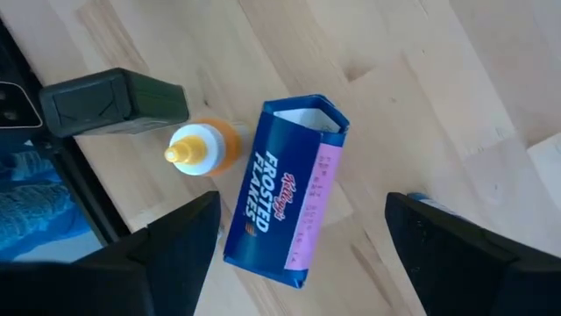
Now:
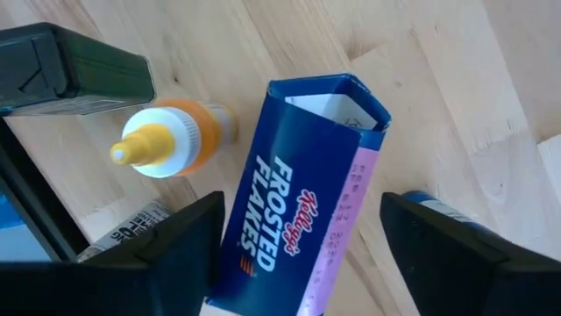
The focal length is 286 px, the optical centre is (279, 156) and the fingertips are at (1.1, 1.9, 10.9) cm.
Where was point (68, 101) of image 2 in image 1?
[129, 122]
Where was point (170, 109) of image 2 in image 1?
[203, 125]
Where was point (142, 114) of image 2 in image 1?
[183, 129]
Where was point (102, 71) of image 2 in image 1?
[153, 99]
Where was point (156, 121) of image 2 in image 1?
[194, 133]
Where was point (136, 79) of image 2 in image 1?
[176, 104]
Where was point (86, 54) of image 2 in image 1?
[143, 88]
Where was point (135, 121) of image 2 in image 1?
[179, 134]
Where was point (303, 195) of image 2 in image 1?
[285, 177]
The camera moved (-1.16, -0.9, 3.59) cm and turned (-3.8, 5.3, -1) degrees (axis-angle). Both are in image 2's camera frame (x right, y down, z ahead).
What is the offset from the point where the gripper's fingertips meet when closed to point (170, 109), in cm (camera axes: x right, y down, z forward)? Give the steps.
Match in image 1: (203, 125)
Lens distortion: small
Without the rotation = (203, 125) rotated by (3.8, -5.3, 1) degrees = (174, 103)
Shift in y = 103 - 109 = -6 px, too small to triangulate
Estimated depth ≈ 11.1 cm
Right of the camera = (x - centre x) · depth / focal length = (170 - 279) · 11.1 / 286 = -4.2 cm
Down from the camera = (y - centre y) · depth / focal length = (109 - 156) · 11.1 / 286 = -1.8 cm
From the fingertips = (right, down, depth) - fingertips = (-4.2, -1.8, 11.1) - (1.1, 1.9, 10.9) = (-5.3, -3.7, 0.2) cm
If I closed now, would that point be between the fingertips? no
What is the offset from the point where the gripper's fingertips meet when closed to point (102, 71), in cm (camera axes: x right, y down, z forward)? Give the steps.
Match in image 1: (153, 99)
Lens distortion: small
Without the rotation = (153, 99) rotated by (3.8, -5.3, 1) degrees = (119, 73)
Shift in x = 119 - 102 = 17 px
Pixels from centre = 119 - 279 = -160 px
Depth = (focal length · move right - pixels from centre · move ahead) / shift = (286 · (-1.16) - (-160) · 3.59) / 17 = (-331.76 - (-574.4)) / 17 = 242.64 / 17 = 14.3 cm
Right of the camera = (x - centre x) · depth / focal length = (102 - 279) · 14.3 / 286 = -8.8 cm
Down from the camera = (y - centre y) · depth / focal length = (71 - 156) · 14.3 / 286 = -4.2 cm
From the fingertips = (right, down, depth) - fingertips = (-8.8, -4.2, 14.3) - (1.1, 1.9, 10.9) = (-9.9, -6.1, 3.4) cm
If I closed now, would that point be between the fingertips? no
